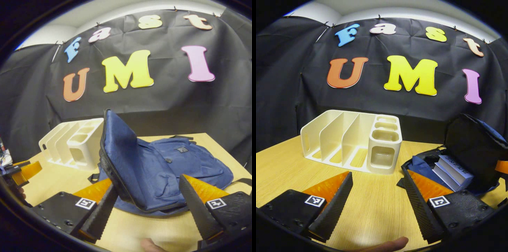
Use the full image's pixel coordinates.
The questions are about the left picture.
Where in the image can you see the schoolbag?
(171, 164)

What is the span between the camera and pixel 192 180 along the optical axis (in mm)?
102

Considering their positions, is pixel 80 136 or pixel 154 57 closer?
pixel 80 136

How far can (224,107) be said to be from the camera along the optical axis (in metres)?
0.47

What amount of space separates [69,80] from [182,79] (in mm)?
940

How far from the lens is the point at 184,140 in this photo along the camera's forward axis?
0.40 metres

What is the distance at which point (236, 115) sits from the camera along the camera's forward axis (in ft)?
1.42

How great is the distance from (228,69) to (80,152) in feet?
2.97

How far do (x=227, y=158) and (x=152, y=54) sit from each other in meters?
0.76

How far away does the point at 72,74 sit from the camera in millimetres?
879

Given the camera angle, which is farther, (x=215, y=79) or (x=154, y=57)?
(x=154, y=57)

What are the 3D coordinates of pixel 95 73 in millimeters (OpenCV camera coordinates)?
(-253, -462, 780)

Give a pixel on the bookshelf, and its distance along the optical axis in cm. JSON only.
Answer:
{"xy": [73, 143], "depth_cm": 40.9}

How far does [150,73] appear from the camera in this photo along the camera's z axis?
616 mm

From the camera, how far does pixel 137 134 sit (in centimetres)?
74.5

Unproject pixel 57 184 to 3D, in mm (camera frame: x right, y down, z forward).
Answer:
(-277, 234, 319)

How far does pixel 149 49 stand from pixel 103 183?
815 millimetres

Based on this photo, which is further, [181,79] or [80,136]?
[181,79]

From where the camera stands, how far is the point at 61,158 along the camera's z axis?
1.526 ft
